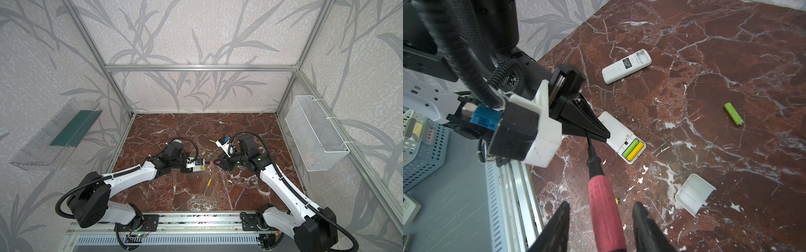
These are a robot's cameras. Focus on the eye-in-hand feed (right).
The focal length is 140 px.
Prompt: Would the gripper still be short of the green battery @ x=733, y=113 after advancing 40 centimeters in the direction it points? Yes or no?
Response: no

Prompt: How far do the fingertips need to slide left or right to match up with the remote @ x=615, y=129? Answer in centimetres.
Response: right: 4.1 centimeters

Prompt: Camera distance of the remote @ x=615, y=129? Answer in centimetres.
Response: 32.2 centimeters

